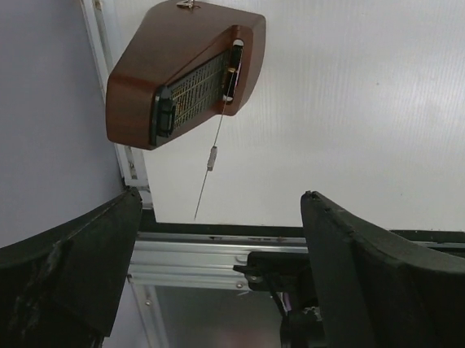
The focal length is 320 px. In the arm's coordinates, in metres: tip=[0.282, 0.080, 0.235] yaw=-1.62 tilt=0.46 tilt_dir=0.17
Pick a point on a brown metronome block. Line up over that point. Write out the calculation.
Brown metronome block: pixel (190, 59)
Spot straight below the gripper: (251, 96)
Offset right in the picture ≈ -0.028 m
Offset up in the picture ≈ 0.053 m
Picture right, in the arm's axes = (cos(yaw), sin(yaw)) = (cos(-1.62), sin(-1.62)) = (-0.049, -0.999)
Picture up, in the arm's axes = (-sin(yaw), cos(yaw)) = (0.999, -0.049)
Move = offset right × picture right + offset up × picture up = -0.028 × (-0.049, -0.999) + 0.053 × (0.999, -0.049) = (0.054, 0.025) m
Goal = tip + move = (0.282, 0.080) + (0.054, 0.025) = (0.336, 0.105) m
Distance to move = √(0.054² + 0.025²) = 0.060 m
Lined up already (within 0.02 m)? 0.060 ≥ 0.02, so no
